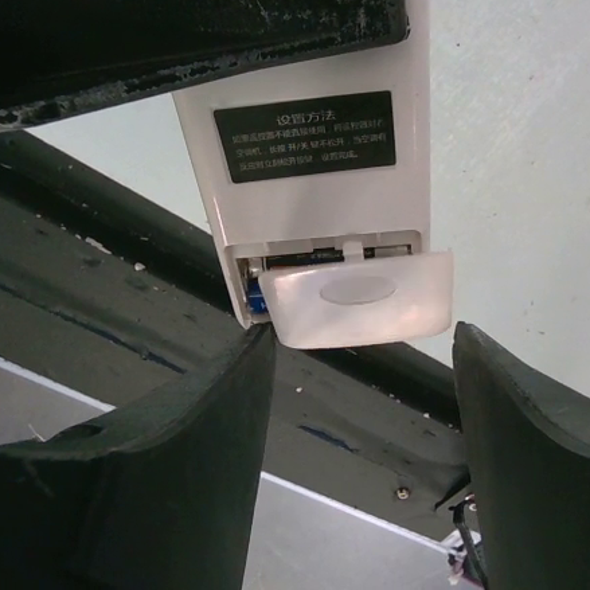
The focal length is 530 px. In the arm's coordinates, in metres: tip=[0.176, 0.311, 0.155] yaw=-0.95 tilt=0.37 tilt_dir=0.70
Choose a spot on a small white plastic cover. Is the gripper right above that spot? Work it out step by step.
Small white plastic cover: pixel (368, 301)
Going straight down, the gripper lands at: (374, 167)
Error right in the picture ≈ 0.001 m
Error up in the picture ≈ 0.017 m (measured parallel to the ground, though from here the point appears below the landing spot)
Picture right, in the arm's axes = (cos(yaw), sin(yaw)) = (cos(-0.95), sin(-0.95)) = (0.582, -0.813)
Picture up, in the arm's axes = (-sin(yaw), cos(yaw)) = (0.813, 0.582)
Move = error right × picture right + error up × picture up = 0.001 × (0.582, -0.813) + 0.017 × (0.813, 0.582) = (0.014, 0.009) m
Goal = tip + move = (0.176, 0.311) + (0.014, 0.009) = (0.190, 0.320) m
Distance to move = √(0.014² + 0.009²) = 0.017 m
Lined up (within 0.02 m)? 0.017 < 0.02, so yes
